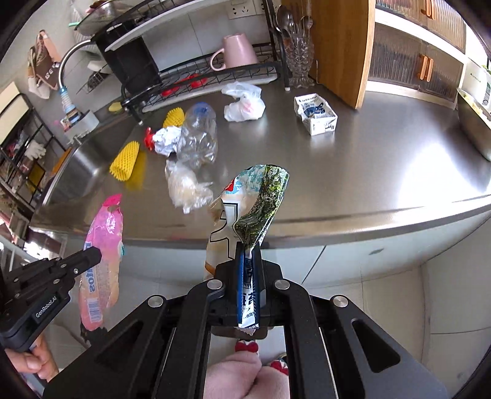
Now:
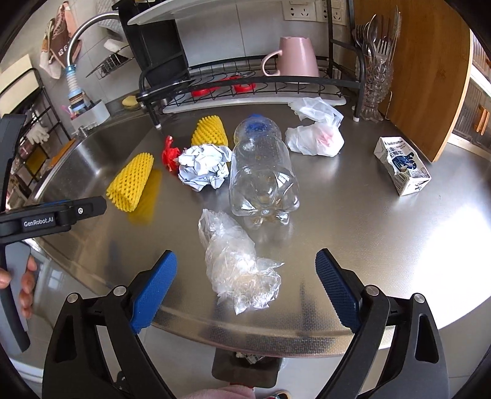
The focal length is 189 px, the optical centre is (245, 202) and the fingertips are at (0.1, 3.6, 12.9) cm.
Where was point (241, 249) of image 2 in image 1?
[185, 176]
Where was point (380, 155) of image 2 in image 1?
[296, 110]
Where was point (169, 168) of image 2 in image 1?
[150, 148]
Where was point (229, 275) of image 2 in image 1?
[179, 191]
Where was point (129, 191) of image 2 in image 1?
[124, 166]
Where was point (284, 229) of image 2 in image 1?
[220, 170]
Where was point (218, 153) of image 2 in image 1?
[178, 131]
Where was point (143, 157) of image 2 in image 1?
[132, 144]
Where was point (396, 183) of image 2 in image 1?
[306, 126]
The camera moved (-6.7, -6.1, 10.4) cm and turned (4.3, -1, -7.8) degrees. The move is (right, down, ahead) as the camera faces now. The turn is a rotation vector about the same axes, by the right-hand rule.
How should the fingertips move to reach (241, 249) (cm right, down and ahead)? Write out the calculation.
In image 1: (185, 176)
Lens distortion: small
With the camera's turn undone = (185, 176) rotated by (-4.3, 1, 7.8) degrees = (192, 183)
Parallax in y = 183 - 249 = -66 px
Pixels from centre = 183 - 202 = -19 px
Depth = (focal length · move down - pixels from centre · move ahead) / parallax = (189 · (-6.1) - (-19) · 10.4) / (-66) = (-1152.9 - (-197.6)) / (-66) = -955.3 / (-66) = 14.5 cm
Right of the camera = (x - centre x) · depth / focal length = (241 - 245) · 14.5 / 189 = -0.3 cm
Down from the camera = (y - centre y) · depth / focal length = (249 - 202) · 14.5 / 189 = 3.6 cm
Offset = (right, down, depth) - fingertips = (-0.3, 3.6, 14.5) - (0.1, 3.6, 12.9) = (-0.4, 0.0, 1.6) cm
Would closing now pinch that exact spot? maybe
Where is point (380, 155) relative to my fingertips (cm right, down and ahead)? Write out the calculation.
In image 1: (296, 110)
Lens distortion: too large to triangulate
Depth ≈ 20.3 cm
Right of the camera ≈ 18.3 cm
Down from the camera ≈ -6.3 cm
Offset = (right, down, depth) - fingertips = (18.3, -6.3, 20.3) - (0.1, 3.6, 12.9) = (18.2, -9.9, 7.4) cm
Would closing now pinch that exact spot? no
